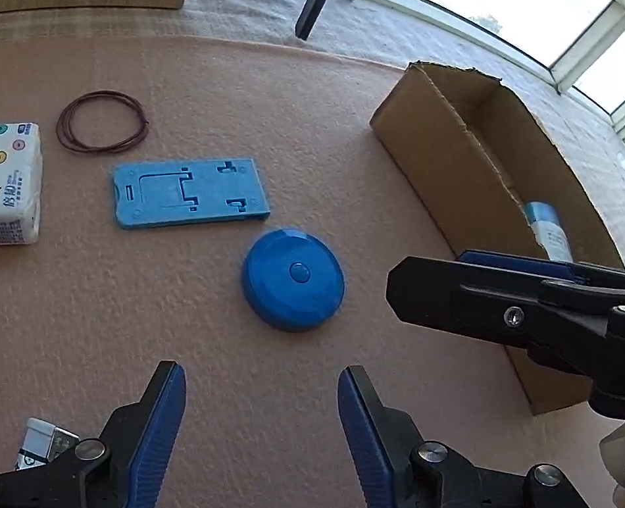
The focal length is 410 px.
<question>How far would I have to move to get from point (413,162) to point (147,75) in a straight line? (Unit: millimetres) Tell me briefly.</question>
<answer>The distance from point (413,162) to point (147,75) is 189 millimetres.</answer>
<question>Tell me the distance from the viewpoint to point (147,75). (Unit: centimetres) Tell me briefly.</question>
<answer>Point (147,75) has a depth from the camera of 22.8 centimetres.</answer>
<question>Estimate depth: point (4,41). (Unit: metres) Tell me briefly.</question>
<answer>The range from the camera to point (4,41) is 0.193 metres.</answer>
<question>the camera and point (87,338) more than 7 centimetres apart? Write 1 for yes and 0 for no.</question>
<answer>1</answer>
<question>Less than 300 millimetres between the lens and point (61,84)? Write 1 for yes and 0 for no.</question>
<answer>1</answer>
